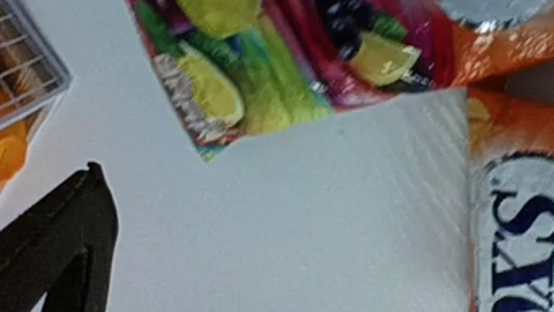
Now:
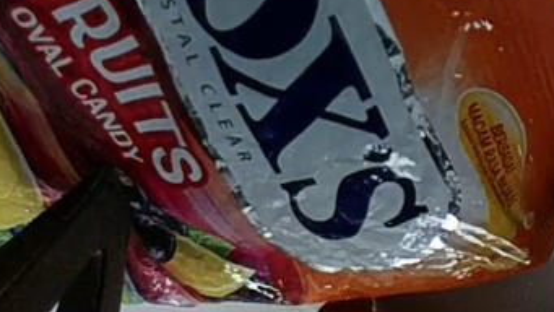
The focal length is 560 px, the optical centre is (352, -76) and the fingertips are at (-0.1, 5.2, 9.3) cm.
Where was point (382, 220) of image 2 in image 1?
out of view
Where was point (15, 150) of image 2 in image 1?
out of view
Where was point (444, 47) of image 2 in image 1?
out of view
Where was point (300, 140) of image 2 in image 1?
out of view
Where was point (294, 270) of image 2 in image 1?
[450, 38]
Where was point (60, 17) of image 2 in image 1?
out of view
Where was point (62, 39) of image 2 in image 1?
out of view
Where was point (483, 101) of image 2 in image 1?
out of view
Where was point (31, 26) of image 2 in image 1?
out of view
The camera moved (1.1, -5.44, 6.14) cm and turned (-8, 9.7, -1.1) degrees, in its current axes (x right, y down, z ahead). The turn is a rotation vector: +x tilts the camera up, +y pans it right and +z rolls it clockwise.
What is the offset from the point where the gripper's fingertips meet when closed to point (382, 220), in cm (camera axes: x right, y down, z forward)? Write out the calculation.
Same point in image 1: out of view, so can't triangulate
Estimated depth ≈ 7.9 cm
Right of the camera ≈ 0.5 cm
Down from the camera ≈ 4.6 cm
Offset = (right, down, depth) - fingertips = (0.5, 4.6, 7.9) - (-0.1, 5.2, 9.3) = (0.6, -0.6, -1.4) cm
Between the fingers? maybe
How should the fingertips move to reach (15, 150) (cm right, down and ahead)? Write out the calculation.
Same point in image 1: out of view, so can't triangulate
Estimated depth ≈ 8.2 cm
Right of the camera ≈ -6.0 cm
Down from the camera ≈ 4.0 cm
Offset = (right, down, depth) - fingertips = (-6.0, 4.0, 8.2) - (-0.1, 5.2, 9.3) = (-5.9, -1.2, -1.1) cm
Between the fingers? no
